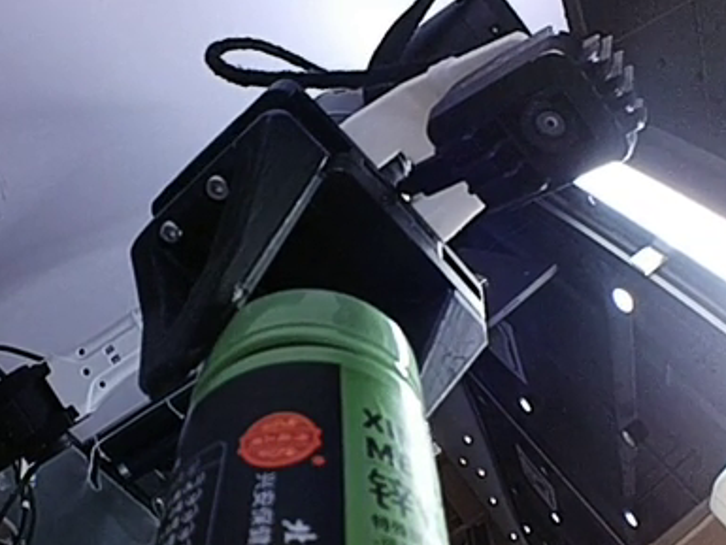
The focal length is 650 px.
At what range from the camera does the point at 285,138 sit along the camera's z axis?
0.547 ft

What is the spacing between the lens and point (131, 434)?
88.3 cm

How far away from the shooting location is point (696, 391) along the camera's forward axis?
3809mm

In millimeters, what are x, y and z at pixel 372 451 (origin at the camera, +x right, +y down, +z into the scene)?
(2, 26, 94)

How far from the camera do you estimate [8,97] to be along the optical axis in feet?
2.008

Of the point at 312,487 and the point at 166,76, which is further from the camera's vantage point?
the point at 166,76

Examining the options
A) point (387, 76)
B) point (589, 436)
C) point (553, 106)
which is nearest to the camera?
point (553, 106)

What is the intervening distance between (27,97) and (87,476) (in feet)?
1.708

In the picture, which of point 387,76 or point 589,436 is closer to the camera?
point 387,76

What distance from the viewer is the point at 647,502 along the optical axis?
177.70 inches

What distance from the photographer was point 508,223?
2.997ft

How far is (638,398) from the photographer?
14.201ft

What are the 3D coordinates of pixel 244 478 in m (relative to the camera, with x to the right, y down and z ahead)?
(-0.016, 0.029, 0.086)

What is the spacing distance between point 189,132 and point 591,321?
4.244 m

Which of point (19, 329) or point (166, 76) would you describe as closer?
point (166, 76)

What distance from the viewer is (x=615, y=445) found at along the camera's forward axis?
4724mm

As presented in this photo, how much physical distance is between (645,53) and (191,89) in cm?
293.6

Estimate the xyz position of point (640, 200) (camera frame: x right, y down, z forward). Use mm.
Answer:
(325, -84, 710)

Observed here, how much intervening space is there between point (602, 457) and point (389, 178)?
540.9 centimetres

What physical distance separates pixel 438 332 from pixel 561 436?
535.9 centimetres

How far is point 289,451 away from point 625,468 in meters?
5.125

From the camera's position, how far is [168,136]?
72.1 cm

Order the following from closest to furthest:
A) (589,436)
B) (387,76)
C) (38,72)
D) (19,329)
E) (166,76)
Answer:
(387,76) → (38,72) → (166,76) → (19,329) → (589,436)
